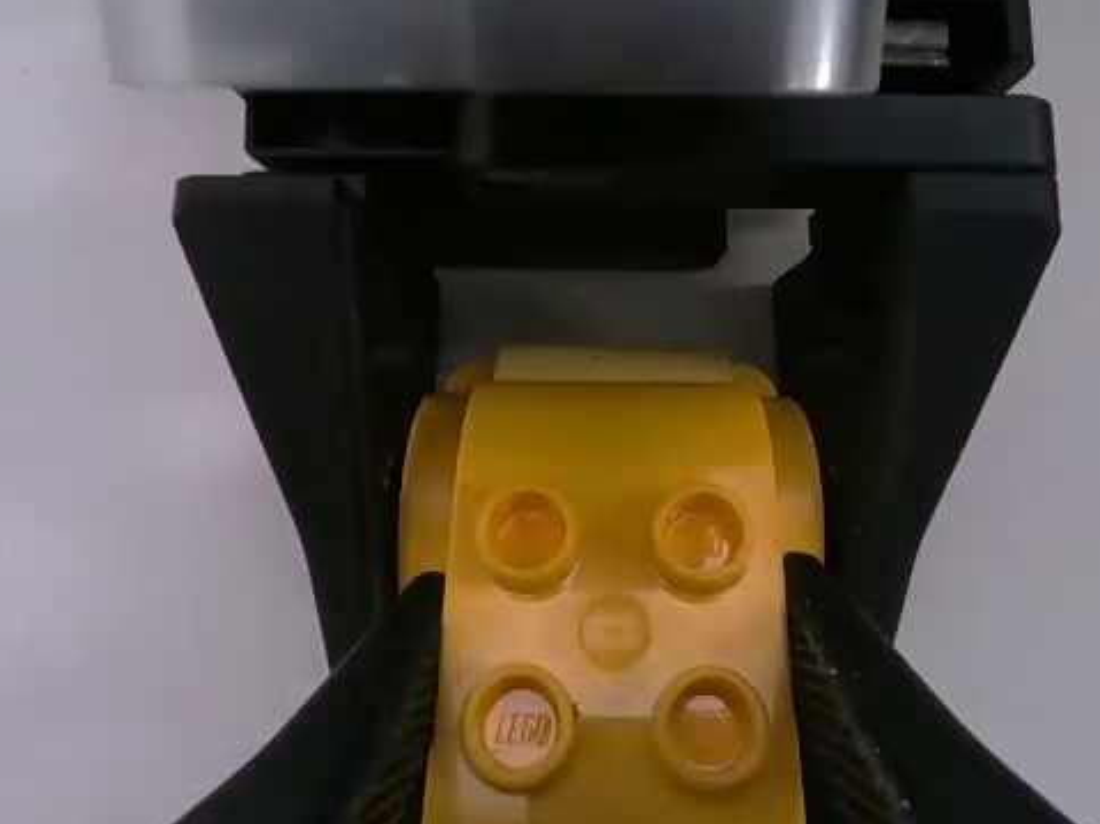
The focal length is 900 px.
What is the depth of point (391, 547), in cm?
11.0
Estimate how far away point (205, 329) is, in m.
0.162
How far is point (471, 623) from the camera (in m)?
0.084
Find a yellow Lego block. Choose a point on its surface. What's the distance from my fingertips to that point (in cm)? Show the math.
Where the fingertips would meet: at (609, 616), depth ≈ 9.5 cm
Yellow Lego block: at (628, 510), depth ≈ 8.9 cm
Forward = object depth - fingertip depth = 8.9 - 9.5 = -0.6 cm
Right of the fingertips ≈ 0.2 cm
Down from the fingertips ≈ -1.3 cm
Straight-line distance = √(forward² + right² + down²) = √((-0.6)² + 0.2² + (-1.3)²) = 1.4 cm
